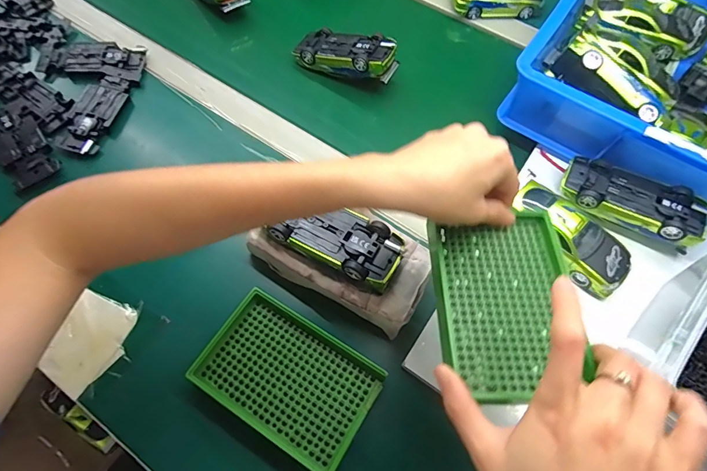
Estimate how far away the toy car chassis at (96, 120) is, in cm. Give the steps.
Endpoints: (115, 76), (71, 153)
Real size ≈ 10.0 cm
Size in the image = √((115 - 71)² + (153 - 76)²) = 89 px
Focal length ≈ 410 px
Depth = focal length · real size / size in the image = 410 · 10.0 / 89 = 46.1 cm
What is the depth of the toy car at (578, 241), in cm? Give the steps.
Endpoints: (521, 187), (619, 285)
Real size ≈ 13.2 cm
Size in the image = √((619 - 521)² + (285 - 187)²) = 139 px
Depth = focal length · real size / size in the image = 410 · 13.2 / 139 = 38.9 cm
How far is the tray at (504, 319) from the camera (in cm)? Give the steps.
Endpoints: (516, 212), (515, 403)
Real size ≈ 13.3 cm
Size in the image = √((516 - 515)² + (403 - 212)²) = 191 px
Depth = focal length · real size / size in the image = 410 · 13.3 / 191 = 28.5 cm
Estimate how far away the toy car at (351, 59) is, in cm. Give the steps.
Endpoints: (293, 49), (398, 63)
Real size ≈ 13.3 cm
Size in the image = √((398 - 293)² + (63 - 49)²) = 106 px
Depth = focal length · real size / size in the image = 410 · 13.3 / 106 = 51.4 cm
